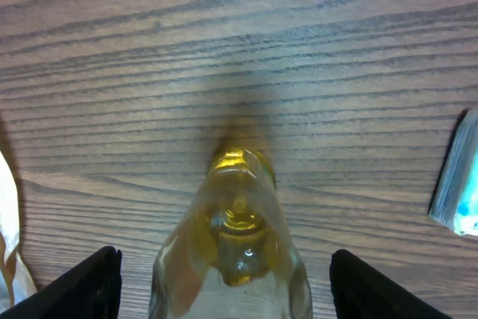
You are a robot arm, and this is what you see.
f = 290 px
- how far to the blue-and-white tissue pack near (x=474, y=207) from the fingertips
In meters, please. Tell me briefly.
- Around 0.156 m, I'd say.
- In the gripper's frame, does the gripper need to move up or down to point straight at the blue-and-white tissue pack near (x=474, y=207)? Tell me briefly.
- Move down.
